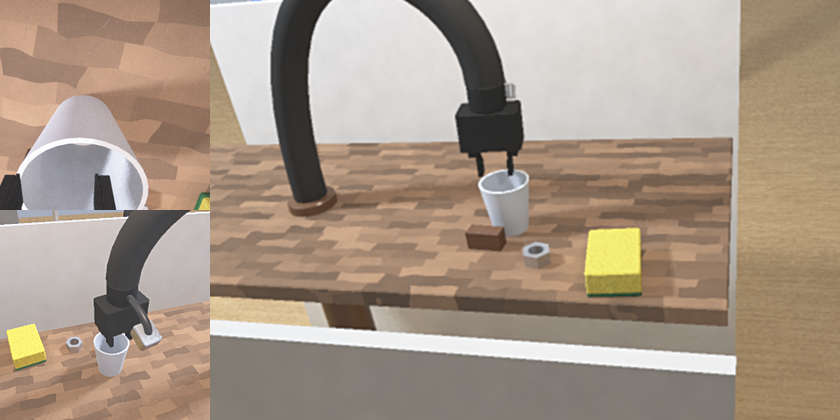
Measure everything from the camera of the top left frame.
To line the gripper up with the cup, it needs to move 0.9 centimeters right.
The along-axis distance from the fingertips to the cup works out to 6.4 centimeters.
